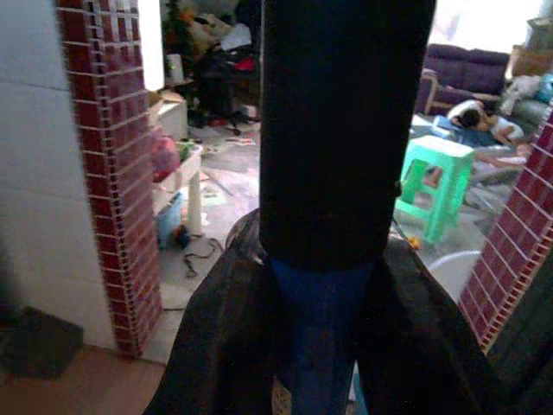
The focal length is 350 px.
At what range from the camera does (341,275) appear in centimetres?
6.6

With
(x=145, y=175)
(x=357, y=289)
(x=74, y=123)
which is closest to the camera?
(x=357, y=289)

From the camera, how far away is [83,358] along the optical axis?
3.094ft

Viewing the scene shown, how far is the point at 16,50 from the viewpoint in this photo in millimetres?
606

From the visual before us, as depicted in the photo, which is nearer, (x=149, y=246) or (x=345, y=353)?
(x=345, y=353)

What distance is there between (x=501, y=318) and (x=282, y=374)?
87.4 centimetres

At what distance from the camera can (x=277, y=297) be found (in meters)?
0.067

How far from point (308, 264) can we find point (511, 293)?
2.788 ft

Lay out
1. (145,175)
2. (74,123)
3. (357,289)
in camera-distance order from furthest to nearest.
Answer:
(145,175) > (74,123) > (357,289)

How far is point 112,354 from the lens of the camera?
0.960 m

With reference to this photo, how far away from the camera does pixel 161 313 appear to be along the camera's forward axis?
1.067 metres

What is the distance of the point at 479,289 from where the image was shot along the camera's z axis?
851mm

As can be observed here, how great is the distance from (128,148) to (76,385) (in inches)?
24.35

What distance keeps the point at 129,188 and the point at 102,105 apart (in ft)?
0.637

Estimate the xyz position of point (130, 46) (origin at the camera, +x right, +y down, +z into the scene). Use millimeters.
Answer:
(-280, -303, 677)

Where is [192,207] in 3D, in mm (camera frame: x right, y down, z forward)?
(-332, 17, 1403)

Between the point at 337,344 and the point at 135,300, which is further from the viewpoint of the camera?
the point at 135,300

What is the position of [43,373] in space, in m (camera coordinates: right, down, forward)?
(-0.585, 0.428, 0.892)

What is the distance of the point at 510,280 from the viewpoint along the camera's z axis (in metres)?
0.746

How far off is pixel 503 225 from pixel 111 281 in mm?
919

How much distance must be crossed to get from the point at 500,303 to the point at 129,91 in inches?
35.55

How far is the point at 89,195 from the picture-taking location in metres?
0.723

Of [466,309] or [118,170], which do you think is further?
[466,309]
